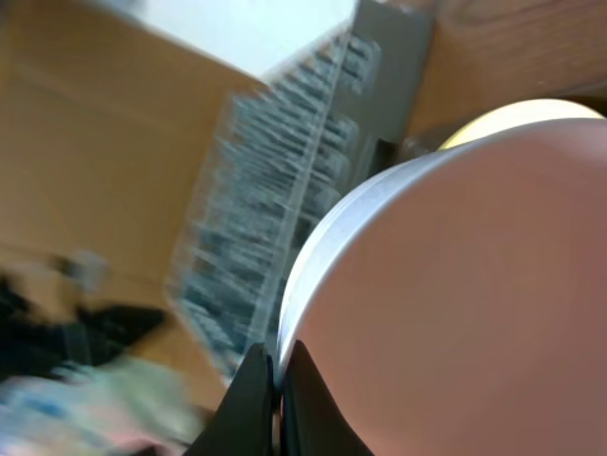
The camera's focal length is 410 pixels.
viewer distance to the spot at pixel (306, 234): 45 cm.
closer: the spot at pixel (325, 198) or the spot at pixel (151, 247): The spot at pixel (325, 198).
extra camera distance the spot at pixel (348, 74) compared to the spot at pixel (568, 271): 32 cm.
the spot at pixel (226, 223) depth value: 84 cm.
